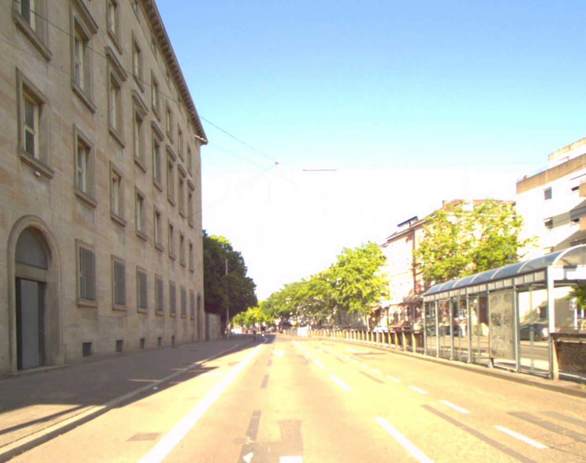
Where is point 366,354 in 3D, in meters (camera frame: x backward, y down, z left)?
(-20.79, 6.21, -3.70)

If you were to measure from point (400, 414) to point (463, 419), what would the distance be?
41.5 inches

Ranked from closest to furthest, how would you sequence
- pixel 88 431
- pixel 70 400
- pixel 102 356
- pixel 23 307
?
pixel 88 431, pixel 70 400, pixel 23 307, pixel 102 356

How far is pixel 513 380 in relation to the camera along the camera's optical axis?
9.98 metres

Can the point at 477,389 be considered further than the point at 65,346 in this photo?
No

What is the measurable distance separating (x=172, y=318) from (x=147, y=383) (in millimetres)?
17167

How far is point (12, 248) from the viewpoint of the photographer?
38.2ft

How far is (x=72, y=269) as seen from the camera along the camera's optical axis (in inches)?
590

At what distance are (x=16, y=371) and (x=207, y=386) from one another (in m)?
5.47

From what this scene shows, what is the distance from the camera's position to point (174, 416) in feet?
24.6

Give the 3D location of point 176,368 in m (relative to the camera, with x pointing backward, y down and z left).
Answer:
(-15.47, 5.24, 4.57)

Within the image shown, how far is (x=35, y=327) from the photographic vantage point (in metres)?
12.6

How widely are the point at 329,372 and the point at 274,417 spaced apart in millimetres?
7247

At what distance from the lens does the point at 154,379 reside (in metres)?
12.4

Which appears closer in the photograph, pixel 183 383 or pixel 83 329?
pixel 183 383

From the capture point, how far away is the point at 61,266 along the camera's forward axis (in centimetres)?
1425

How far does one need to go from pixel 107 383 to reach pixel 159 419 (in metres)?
5.08

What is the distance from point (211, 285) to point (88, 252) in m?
39.3

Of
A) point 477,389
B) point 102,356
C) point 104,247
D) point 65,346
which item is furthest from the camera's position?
point 104,247

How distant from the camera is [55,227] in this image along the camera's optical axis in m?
14.2

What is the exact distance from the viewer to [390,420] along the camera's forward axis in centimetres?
677

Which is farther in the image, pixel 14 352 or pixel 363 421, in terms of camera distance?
pixel 14 352

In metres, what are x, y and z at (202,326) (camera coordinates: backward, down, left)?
(-39.59, 9.09, 8.82)
